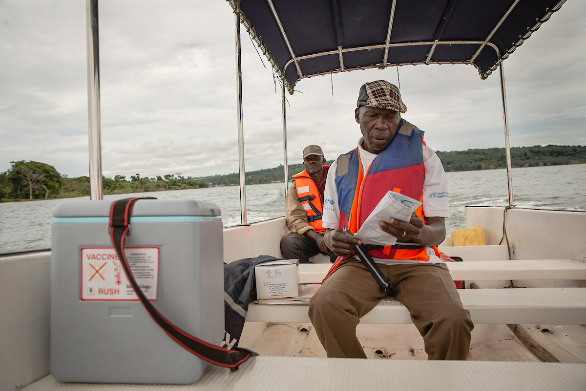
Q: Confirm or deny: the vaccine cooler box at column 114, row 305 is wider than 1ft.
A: yep
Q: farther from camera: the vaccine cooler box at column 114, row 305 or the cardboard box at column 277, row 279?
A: the cardboard box
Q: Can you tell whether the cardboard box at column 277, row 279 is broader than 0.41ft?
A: yep
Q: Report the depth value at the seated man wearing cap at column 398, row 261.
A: approx. 5.3ft
